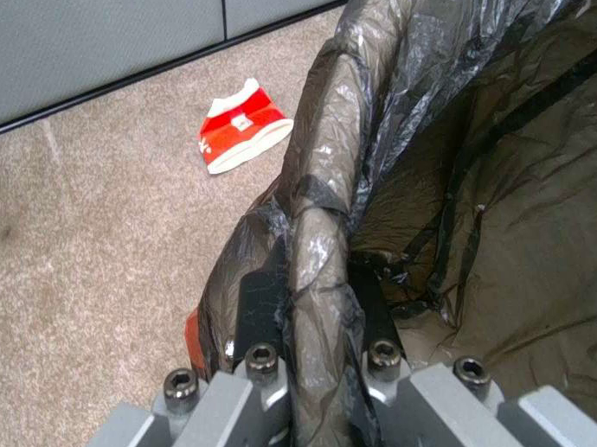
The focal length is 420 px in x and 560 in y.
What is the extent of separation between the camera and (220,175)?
0.70 metres

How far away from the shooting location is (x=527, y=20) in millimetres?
164

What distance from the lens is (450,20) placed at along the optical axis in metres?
0.15

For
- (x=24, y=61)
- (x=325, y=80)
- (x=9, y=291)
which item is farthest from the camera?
(x=24, y=61)

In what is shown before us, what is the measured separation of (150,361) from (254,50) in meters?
0.58

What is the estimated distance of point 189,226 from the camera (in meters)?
0.63

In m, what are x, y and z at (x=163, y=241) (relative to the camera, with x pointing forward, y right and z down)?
(0.614, -0.199, 0.020)

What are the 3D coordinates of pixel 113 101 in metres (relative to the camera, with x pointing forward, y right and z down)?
(0.789, -0.354, -0.175)

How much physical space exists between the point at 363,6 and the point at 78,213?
609 mm

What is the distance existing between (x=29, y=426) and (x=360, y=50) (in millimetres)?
502

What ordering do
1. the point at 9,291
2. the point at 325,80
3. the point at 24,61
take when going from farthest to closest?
the point at 24,61 > the point at 9,291 > the point at 325,80

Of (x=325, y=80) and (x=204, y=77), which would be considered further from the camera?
(x=204, y=77)

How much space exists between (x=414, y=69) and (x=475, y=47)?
0.090 ft

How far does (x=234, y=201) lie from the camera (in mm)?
665

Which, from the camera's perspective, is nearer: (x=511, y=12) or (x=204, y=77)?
(x=511, y=12)

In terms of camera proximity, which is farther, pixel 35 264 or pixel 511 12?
pixel 35 264

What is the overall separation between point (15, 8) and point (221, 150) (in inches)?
14.66

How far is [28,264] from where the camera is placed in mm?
575

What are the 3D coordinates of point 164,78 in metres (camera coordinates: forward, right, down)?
(0.839, -0.270, -0.219)

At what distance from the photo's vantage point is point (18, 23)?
667mm

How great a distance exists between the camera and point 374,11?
0.14m

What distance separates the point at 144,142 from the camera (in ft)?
2.40

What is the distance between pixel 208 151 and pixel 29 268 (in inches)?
11.59
